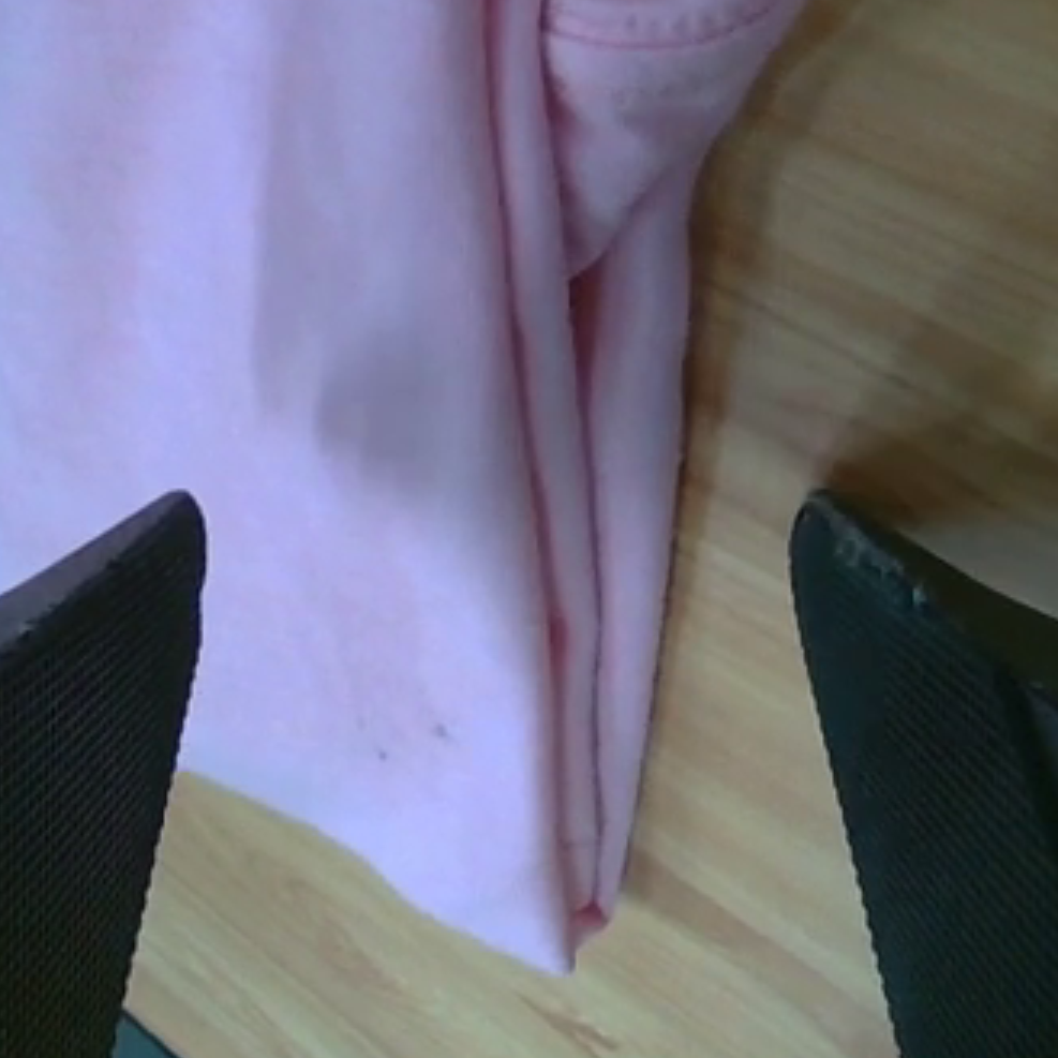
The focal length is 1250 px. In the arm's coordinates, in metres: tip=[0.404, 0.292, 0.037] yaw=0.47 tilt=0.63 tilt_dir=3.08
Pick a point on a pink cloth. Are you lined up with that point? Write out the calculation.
Pink cloth: at (155, 36)
Where the gripper would land if it went straight down: (501, 525)
Offset right in the image: about -0.046 m
Offset up in the image: about 0.051 m
Image right, in the arm's axes = (cos(yaw), sin(yaw)) = (cos(0.47), sin(0.47)) = (0.892, 0.453)
Image up, in the arm's axes = (-sin(yaw), cos(yaw)) = (-0.453, 0.892)
Move = offset right * image right + offset up * image up = -0.046 * (0.892, 0.453) + 0.051 * (-0.453, 0.892) = (-0.064, 0.025) m
Goal = tip + move = (0.404, 0.292) + (-0.064, 0.025) = (0.340, 0.317) m
Distance to move = sqrt((-0.064)^2 + 0.025^2) = 0.069 m
Lined up (within 0.02 m)? 0.069 >= 0.02, so no
